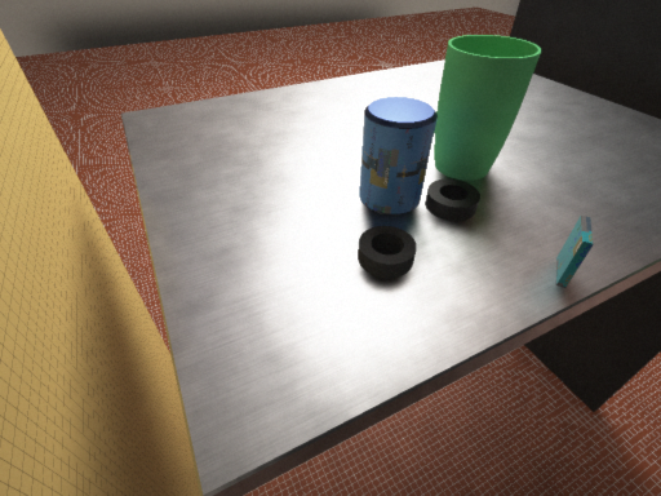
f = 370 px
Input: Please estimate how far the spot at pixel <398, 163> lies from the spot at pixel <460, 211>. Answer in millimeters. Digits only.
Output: 92
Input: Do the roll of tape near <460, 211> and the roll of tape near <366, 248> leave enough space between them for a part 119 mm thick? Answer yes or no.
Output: no
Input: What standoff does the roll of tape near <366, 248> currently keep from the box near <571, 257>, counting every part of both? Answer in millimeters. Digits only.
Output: 131
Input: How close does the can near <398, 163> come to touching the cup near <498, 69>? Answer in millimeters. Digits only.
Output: 48
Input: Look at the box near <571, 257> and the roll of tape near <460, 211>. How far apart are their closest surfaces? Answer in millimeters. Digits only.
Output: 94
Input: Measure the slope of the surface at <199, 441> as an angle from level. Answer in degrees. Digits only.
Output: 1
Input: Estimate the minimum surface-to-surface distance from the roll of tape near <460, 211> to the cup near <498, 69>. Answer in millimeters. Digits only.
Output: 30
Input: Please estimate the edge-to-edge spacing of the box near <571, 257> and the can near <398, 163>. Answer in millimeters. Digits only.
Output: 150
